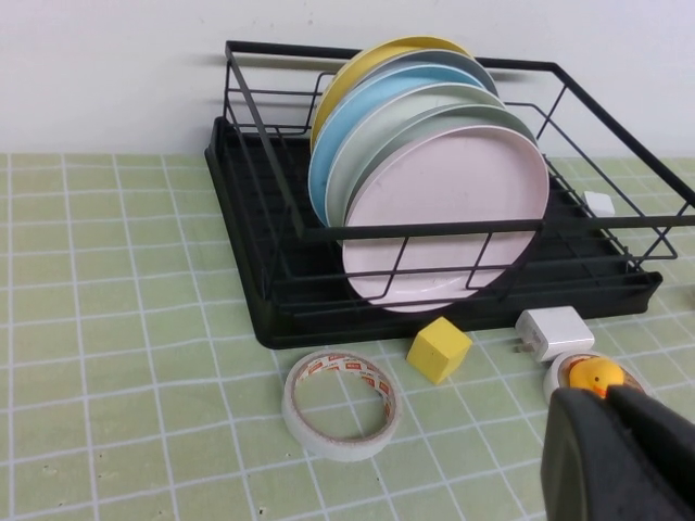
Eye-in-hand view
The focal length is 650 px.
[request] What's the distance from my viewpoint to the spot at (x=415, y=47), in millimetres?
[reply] Depth: 624 mm.
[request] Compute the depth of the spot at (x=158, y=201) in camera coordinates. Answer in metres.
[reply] 0.666 m from the camera.
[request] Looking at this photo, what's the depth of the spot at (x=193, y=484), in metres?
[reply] About 0.449 m from the camera.
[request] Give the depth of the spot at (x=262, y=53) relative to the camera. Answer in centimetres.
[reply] The depth is 70.5 cm.
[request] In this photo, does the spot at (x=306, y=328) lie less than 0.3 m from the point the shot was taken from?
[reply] nope
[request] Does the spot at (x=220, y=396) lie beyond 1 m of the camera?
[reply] nope
